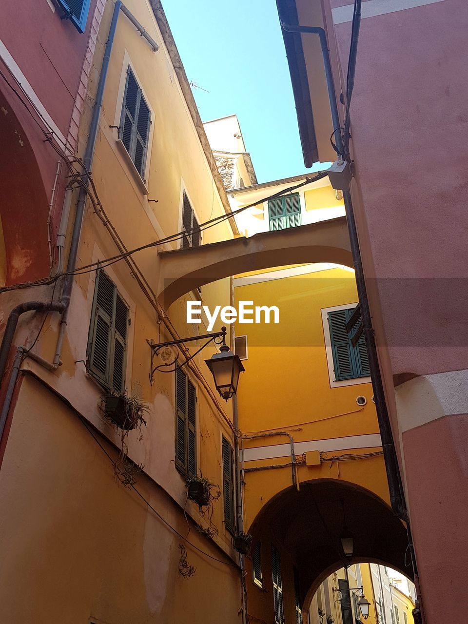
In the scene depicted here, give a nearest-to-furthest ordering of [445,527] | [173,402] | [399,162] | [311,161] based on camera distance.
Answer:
1. [445,527]
2. [399,162]
3. [173,402]
4. [311,161]

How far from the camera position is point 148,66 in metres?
9.48

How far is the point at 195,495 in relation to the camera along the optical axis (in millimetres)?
7758

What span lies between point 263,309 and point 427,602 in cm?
991

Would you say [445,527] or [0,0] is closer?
[445,527]

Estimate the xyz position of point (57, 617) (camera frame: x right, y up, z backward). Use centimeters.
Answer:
(-139, -241, -459)

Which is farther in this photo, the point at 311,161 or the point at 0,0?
the point at 311,161

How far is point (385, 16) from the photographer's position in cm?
559

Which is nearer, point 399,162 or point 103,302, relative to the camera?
point 399,162

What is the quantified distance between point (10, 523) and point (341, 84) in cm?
505

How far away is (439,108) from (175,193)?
18.8 feet

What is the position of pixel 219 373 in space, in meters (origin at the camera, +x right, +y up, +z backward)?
(-0.19, -0.79, -7.48)

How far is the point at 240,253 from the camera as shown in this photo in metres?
8.50

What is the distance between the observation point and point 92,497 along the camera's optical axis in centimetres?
544

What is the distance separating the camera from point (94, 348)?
234 inches

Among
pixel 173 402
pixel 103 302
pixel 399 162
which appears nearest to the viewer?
pixel 399 162

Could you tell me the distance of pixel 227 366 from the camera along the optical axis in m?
7.43

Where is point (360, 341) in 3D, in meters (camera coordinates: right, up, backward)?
(2.43, -0.58, -11.20)

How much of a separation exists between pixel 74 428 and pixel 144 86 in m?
5.91

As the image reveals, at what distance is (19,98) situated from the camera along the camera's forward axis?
5395 mm

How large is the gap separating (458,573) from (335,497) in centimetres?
995

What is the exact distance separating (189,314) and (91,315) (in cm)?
397

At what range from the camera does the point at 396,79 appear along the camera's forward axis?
5.17m
